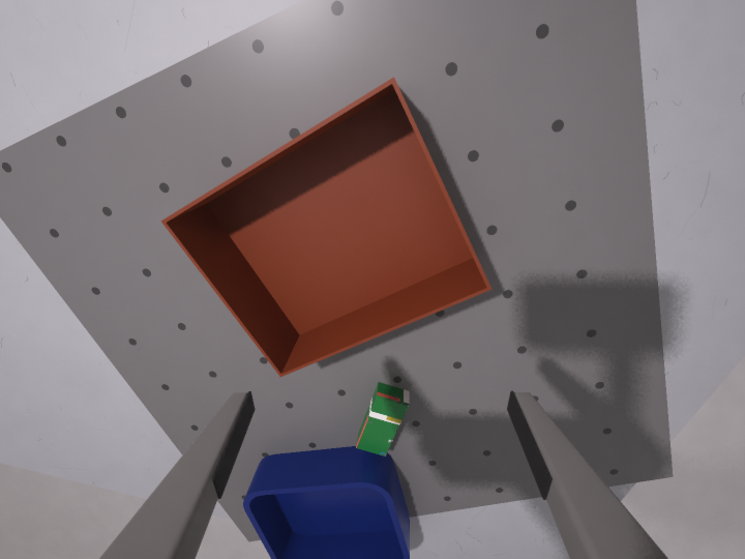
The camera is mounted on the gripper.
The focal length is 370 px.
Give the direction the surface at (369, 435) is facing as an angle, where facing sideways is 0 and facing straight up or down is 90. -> 90°.
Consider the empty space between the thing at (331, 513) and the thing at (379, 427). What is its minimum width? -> 1cm.
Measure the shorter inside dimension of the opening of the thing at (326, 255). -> 10cm.
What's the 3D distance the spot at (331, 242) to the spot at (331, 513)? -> 26cm.
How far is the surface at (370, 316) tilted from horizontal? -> 90°.
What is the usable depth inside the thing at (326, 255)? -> 4cm.
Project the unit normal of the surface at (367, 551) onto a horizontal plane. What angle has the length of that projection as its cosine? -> 0°.
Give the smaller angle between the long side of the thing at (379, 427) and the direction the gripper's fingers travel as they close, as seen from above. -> 72°.
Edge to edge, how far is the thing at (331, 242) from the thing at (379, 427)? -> 6cm.
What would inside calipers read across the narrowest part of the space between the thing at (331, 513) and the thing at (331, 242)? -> 11cm.
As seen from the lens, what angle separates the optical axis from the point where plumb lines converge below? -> 25°.
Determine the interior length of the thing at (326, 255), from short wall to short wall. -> 13cm.
